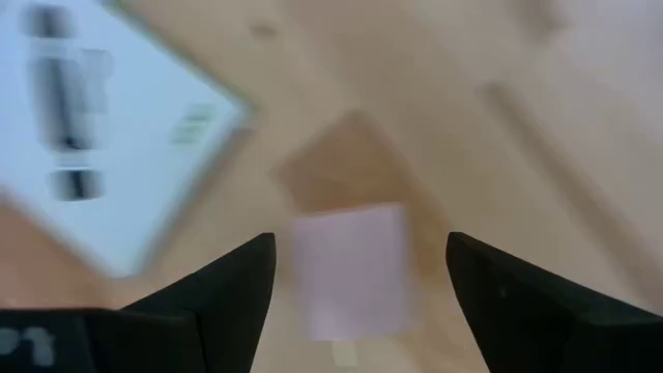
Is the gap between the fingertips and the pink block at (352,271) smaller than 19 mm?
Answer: No
